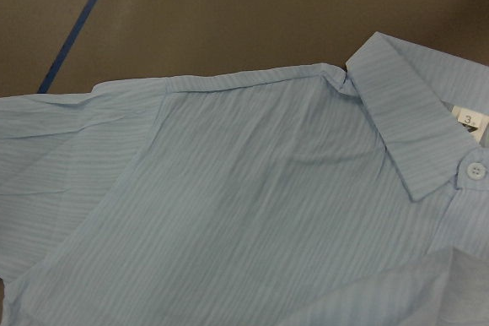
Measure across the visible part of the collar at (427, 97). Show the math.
Physical size ≈ 11.2 cm
Edge pixels: (388, 35), (464, 155)
Size in the image = √((464 − 388)² + (155 − 35)²) = 142 px
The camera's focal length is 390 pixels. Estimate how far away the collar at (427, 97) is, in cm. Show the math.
Distance from the camera = focal length × physical size / size in the image = 390 × 11.2 / 142 = 30.8 cm
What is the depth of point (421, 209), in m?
0.279
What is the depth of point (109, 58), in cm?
37.2
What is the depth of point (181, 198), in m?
0.318
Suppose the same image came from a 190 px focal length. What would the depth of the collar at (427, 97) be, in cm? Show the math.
Distance from the camera = focal length × physical size / size in the image = 190 × 11.2 / 142 = 15.0 cm
